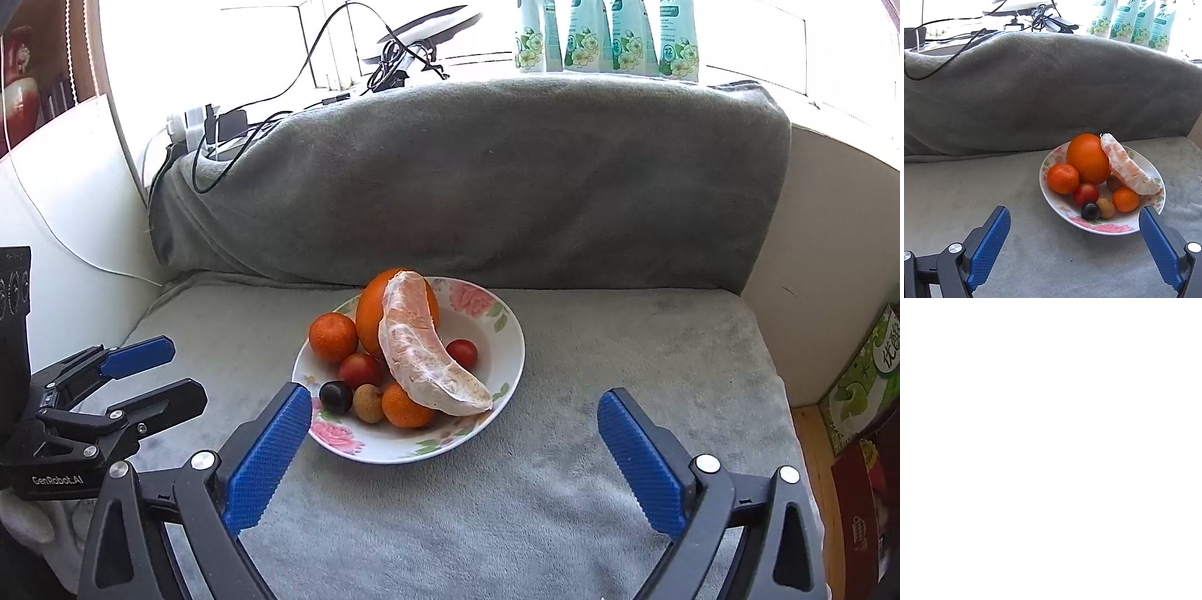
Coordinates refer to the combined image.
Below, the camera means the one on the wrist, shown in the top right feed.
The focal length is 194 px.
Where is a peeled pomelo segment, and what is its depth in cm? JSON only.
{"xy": [1129, 169], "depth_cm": 23.0}
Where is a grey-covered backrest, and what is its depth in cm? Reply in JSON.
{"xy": [1022, 95], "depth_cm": 25.5}
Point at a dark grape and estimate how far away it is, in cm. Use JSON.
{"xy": [1090, 211], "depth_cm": 21.9}
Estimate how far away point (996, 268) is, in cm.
17.4
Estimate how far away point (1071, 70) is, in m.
0.261
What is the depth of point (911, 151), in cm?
25.6
